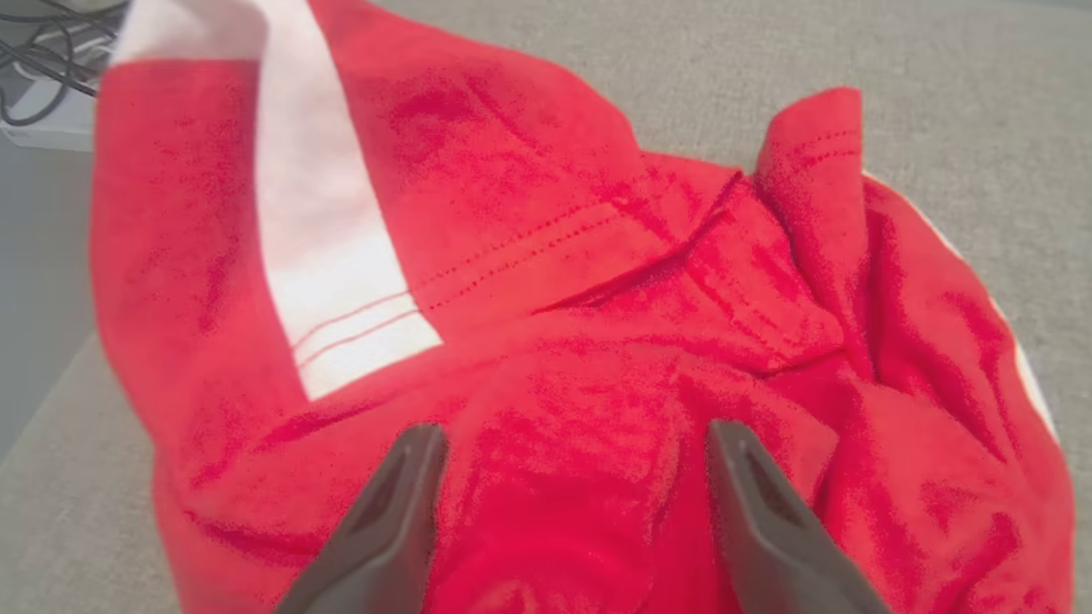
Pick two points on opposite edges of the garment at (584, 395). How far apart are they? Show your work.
Real size ≈ 17.5 cm
Edge pixels: (126, 395), (1032, 395)
Size in pixels = 1032 - 126 = 906 px
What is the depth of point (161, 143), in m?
0.123
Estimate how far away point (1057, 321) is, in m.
0.159
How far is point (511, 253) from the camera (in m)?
0.143
